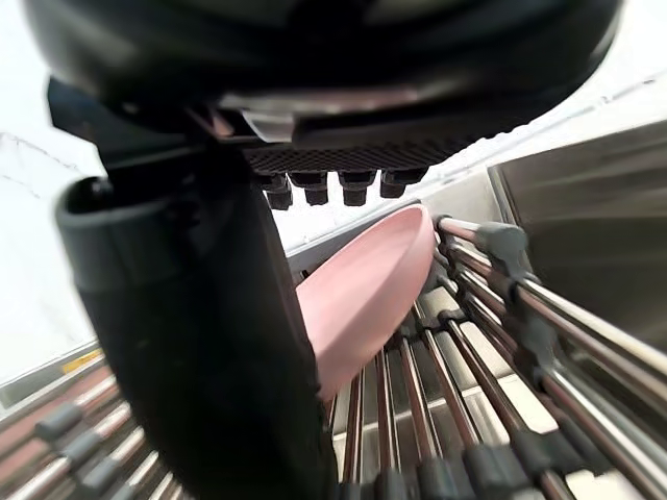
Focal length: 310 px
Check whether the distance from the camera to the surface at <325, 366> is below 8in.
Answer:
yes
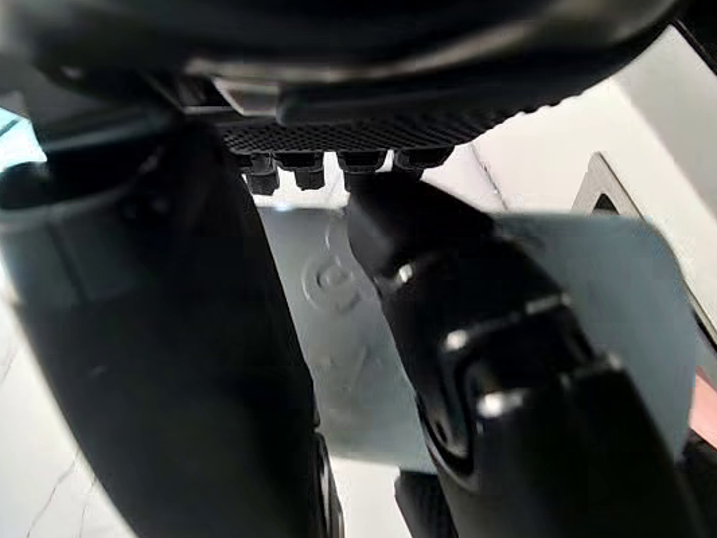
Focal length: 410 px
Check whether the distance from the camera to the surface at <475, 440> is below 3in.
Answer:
yes
